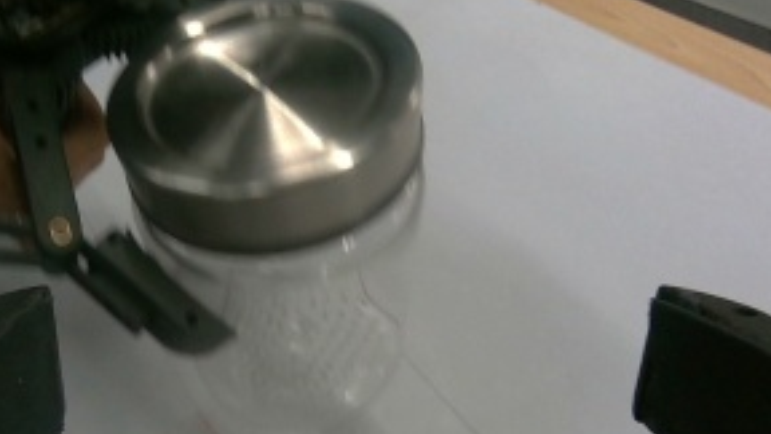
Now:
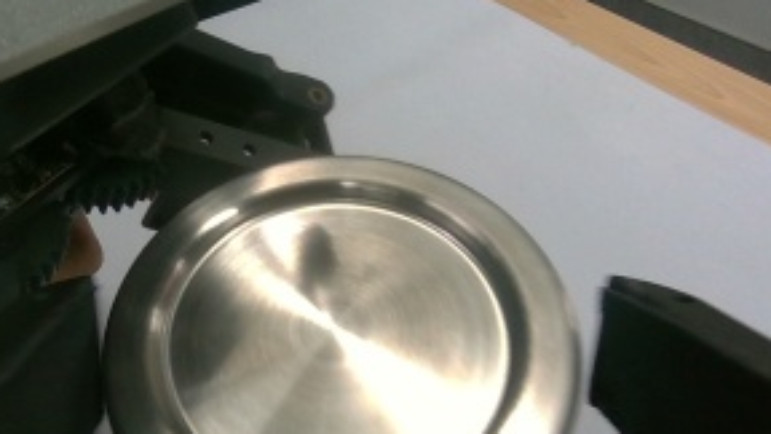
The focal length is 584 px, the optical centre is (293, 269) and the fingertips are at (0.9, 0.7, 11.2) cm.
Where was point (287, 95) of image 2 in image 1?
out of view
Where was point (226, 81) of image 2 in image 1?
out of view
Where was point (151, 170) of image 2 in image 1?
[142, 24]
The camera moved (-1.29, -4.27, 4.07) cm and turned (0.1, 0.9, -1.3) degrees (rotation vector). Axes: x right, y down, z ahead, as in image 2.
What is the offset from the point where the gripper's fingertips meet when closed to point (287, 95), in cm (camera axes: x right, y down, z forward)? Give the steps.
Same point in image 1: out of view, so can't triangulate
Depth by eye: about 14.0 cm
Right of the camera = (x - centre x) * depth / focal length = (287 - 293) * 14.0 / 584 = -0.1 cm
Down from the camera = (y - centre y) * depth / focal length = (95 - 269) * 14.0 / 584 = -4.2 cm
Offset = (right, down, depth) - fingertips = (-0.1, -4.2, 14.0) - (0.9, 0.7, 11.2) = (-1.0, -4.9, 2.8) cm
Between the fingers? no
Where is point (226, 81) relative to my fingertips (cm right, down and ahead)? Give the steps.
Same point in image 1: out of view, so can't triangulate
Depth by eye: about 13.5 cm
Right of the camera = (x - centre x) * depth / focal length = (226 - 293) * 13.5 / 584 = -1.5 cm
Down from the camera = (y - centre y) * depth / focal length = (81 - 269) * 13.5 / 584 = -4.3 cm
Offset = (right, down, depth) - fingertips = (-1.5, -4.3, 13.5) - (0.9, 0.7, 11.2) = (-2.4, -5.0, 2.3) cm
Between the fingers? no
